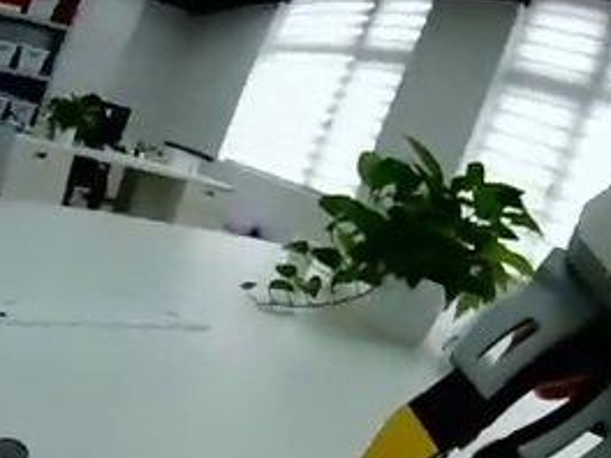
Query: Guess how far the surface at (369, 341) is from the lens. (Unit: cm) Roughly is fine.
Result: About 80 cm.
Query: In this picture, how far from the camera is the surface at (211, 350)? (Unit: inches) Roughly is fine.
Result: About 21 in.
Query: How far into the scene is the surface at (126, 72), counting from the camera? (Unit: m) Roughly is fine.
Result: About 5.20 m.
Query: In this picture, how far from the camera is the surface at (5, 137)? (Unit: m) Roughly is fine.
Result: About 0.93 m.
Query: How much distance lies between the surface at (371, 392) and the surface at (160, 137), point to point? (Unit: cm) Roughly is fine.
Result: About 537 cm.
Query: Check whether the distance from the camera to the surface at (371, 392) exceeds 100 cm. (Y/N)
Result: N.
